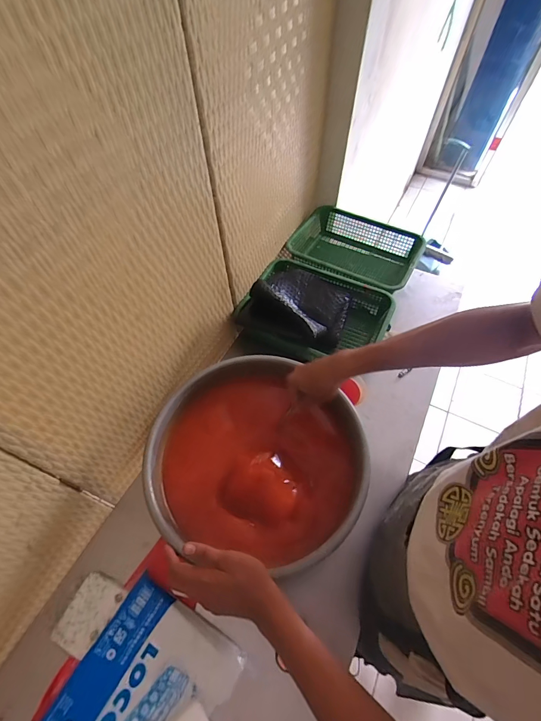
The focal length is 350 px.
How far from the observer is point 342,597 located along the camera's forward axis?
72.6 centimetres

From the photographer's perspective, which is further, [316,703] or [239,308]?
[239,308]

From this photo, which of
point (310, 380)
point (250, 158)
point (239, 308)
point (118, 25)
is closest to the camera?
point (118, 25)

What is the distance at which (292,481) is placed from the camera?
0.618 metres

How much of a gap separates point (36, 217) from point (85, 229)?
0.196ft

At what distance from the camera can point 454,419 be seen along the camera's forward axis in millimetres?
1691

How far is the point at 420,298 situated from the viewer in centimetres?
100.2

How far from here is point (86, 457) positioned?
623mm

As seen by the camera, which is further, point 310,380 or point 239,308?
point 239,308

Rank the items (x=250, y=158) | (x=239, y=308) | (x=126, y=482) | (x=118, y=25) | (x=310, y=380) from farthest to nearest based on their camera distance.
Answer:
(x=239, y=308), (x=126, y=482), (x=250, y=158), (x=310, y=380), (x=118, y=25)

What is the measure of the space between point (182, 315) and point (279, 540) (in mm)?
446

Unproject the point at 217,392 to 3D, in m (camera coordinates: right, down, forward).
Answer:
(-0.103, 0.062, 0.673)

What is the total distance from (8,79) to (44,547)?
672 millimetres

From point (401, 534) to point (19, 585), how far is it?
2.055ft

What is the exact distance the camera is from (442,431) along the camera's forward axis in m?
1.701

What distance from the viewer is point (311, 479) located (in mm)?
631

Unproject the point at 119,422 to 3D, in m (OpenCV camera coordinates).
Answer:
(-0.288, 0.117, 0.658)

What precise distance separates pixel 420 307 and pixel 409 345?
22.39 inches

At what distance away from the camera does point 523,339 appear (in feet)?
1.444

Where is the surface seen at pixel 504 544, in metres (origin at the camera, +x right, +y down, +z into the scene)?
(0.192, 0.151, 0.283)

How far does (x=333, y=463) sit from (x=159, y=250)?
494mm

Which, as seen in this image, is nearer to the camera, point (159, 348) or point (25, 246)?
point (25, 246)

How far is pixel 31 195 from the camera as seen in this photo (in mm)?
369
